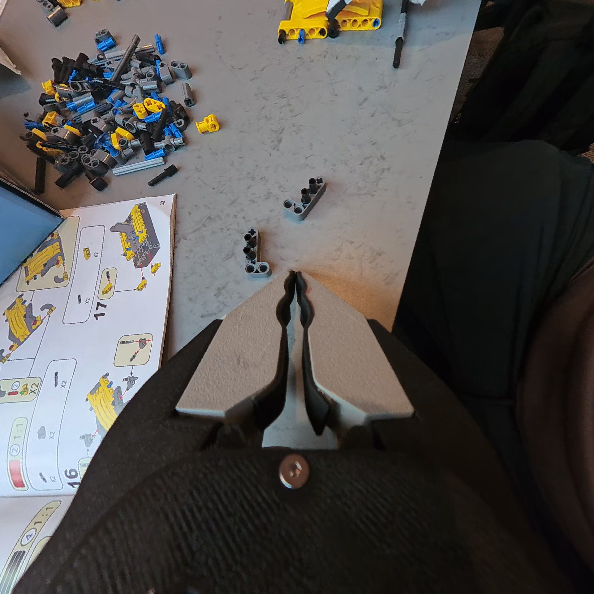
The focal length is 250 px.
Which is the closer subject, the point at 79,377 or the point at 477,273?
the point at 79,377

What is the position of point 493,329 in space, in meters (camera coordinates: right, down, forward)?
(0.185, 0.030, 0.234)

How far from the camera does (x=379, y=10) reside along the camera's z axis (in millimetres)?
185

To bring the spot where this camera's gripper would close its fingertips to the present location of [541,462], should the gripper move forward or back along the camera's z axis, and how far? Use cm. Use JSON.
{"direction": "forward", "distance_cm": 4.4}

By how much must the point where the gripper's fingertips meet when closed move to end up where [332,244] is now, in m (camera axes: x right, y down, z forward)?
(0.023, -0.018, 0.005)

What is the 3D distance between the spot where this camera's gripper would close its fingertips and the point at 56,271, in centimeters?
16.7

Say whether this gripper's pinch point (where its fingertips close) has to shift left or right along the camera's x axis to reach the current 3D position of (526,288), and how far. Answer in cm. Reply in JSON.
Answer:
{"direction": "right", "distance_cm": 20.5}

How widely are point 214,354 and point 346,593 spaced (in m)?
0.06

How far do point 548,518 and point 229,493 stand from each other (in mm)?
282

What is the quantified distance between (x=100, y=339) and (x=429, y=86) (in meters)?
0.28

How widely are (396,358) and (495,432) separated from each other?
224mm

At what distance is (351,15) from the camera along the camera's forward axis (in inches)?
7.41

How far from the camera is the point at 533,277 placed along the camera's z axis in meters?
0.22

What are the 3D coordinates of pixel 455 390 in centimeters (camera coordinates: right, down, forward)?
(16.7, 9.8, 26.2)

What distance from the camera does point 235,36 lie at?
8.29 inches

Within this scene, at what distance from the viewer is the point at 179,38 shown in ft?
0.71

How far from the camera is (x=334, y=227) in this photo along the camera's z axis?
0.16 m

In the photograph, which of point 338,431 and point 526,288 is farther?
point 526,288

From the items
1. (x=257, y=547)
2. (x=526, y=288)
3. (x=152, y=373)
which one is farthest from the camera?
(x=526, y=288)

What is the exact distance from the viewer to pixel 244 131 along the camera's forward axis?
7.33 inches

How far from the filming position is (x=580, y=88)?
50.1 centimetres

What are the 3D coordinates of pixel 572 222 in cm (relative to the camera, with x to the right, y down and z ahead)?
(24.9, -6.8, 22.6)

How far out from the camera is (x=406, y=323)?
0.979 feet

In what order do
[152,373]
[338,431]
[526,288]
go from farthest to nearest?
[526,288] > [152,373] > [338,431]

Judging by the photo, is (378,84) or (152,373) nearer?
(152,373)

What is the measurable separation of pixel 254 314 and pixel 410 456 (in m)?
0.07

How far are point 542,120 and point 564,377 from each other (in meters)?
0.68
